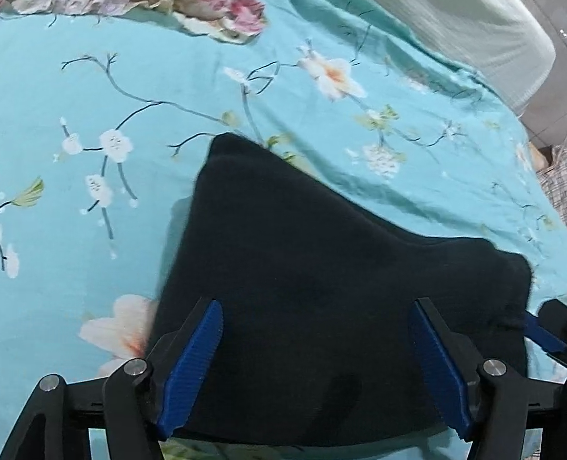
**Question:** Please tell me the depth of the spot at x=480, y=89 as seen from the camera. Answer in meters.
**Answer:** 0.601

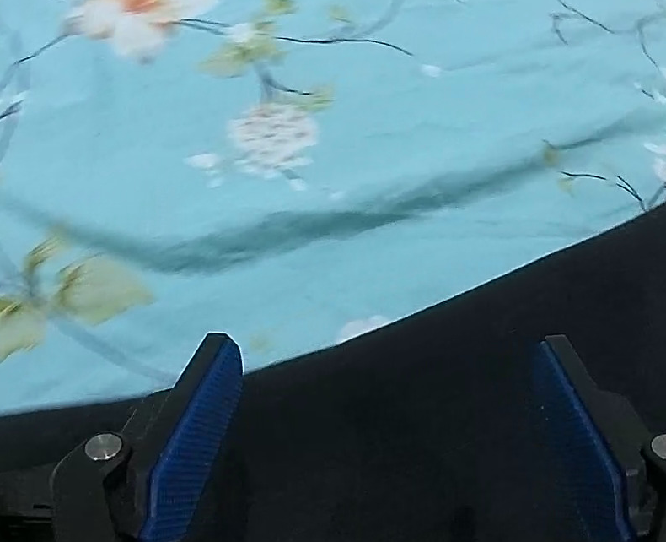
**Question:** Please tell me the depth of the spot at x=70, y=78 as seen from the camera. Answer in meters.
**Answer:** 0.275

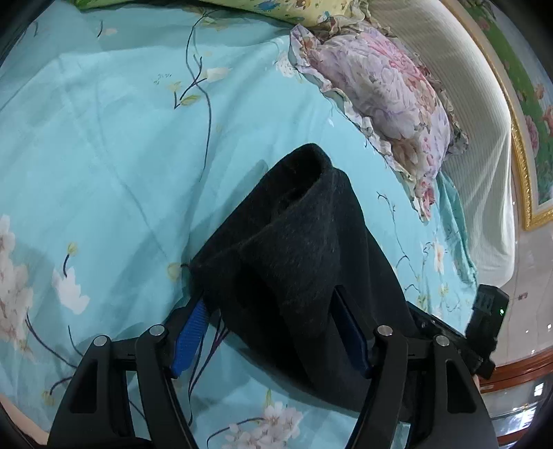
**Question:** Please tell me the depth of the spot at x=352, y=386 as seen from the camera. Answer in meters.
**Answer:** 0.120

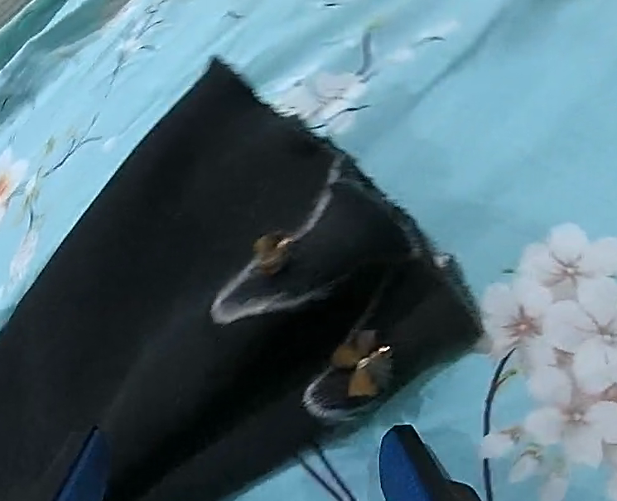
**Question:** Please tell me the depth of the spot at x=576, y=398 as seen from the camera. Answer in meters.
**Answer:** 0.099

